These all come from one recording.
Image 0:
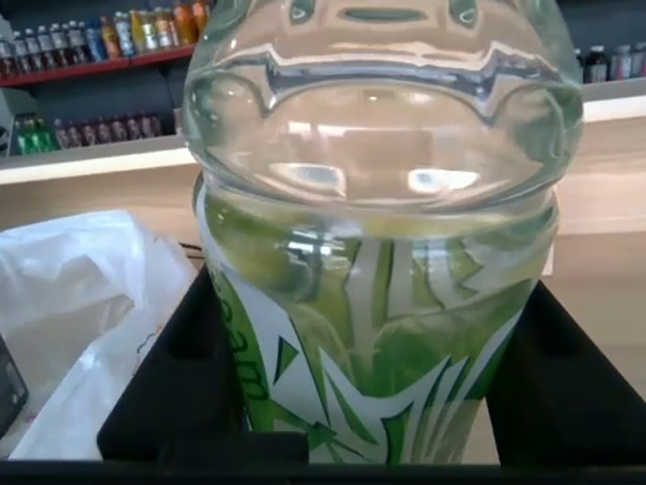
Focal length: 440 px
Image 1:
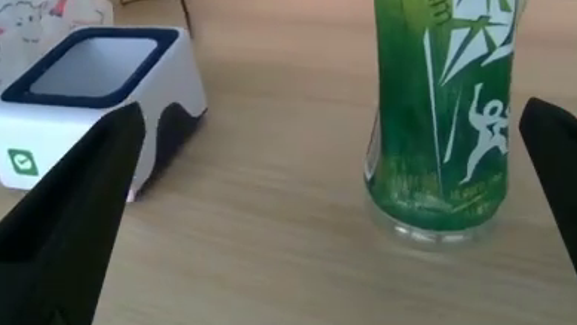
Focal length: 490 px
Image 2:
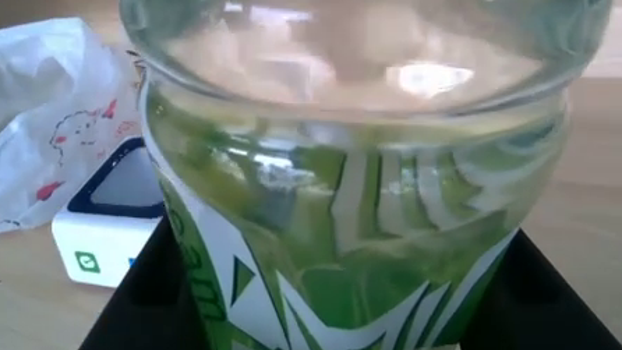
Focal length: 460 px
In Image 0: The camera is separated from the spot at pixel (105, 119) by 2.02 meters.
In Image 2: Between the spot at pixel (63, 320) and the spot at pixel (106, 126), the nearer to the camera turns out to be the spot at pixel (63, 320).
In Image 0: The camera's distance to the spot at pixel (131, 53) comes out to 1.91 meters.
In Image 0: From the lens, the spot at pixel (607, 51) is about 1.74 meters away.
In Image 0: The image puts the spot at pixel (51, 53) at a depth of 1.87 meters.
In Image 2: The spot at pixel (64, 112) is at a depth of 0.42 meters.
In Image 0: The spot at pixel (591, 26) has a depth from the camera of 1.72 meters.
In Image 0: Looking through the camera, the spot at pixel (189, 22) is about 1.88 meters away.
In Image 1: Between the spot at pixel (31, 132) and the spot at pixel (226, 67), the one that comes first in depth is the spot at pixel (31, 132).
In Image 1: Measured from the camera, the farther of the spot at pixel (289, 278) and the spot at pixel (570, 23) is the spot at pixel (570, 23).
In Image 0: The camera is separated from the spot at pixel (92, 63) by 1.89 meters.
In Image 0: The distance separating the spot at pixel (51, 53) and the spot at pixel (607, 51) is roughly 2.30 meters.
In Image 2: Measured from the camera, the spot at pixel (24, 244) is 0.37 meters away.
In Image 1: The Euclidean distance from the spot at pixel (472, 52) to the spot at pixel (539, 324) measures 0.11 meters.
